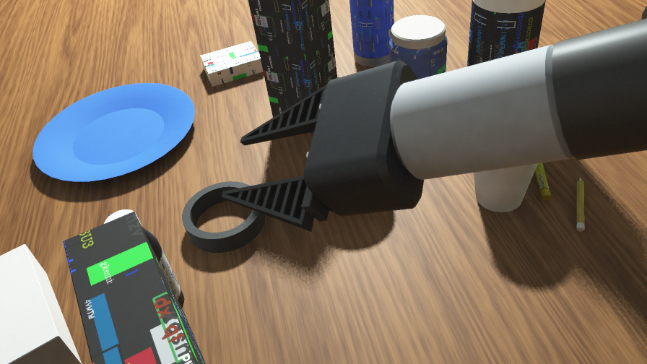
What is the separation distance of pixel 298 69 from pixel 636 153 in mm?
435

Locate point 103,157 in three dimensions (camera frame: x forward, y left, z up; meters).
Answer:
(0.785, 0.315, 0.035)

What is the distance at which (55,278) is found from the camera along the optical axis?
0.631 meters

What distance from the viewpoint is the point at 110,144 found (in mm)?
807

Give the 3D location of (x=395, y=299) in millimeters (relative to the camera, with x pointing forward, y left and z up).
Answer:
(559, -73, -120)

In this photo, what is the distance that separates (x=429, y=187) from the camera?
0.673 metres

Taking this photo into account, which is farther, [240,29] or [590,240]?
[240,29]

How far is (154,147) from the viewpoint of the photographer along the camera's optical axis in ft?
2.565

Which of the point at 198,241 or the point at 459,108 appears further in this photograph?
the point at 198,241

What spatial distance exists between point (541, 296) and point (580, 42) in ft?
1.225

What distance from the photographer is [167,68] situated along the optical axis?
0.963 meters

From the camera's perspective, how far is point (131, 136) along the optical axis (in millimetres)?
816

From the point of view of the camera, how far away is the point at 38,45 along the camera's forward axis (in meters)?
1.091

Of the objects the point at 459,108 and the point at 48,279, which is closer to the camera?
the point at 459,108

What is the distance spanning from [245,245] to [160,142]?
24.7 cm

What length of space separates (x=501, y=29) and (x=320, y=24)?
0.733 feet

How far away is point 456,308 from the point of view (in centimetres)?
54.4
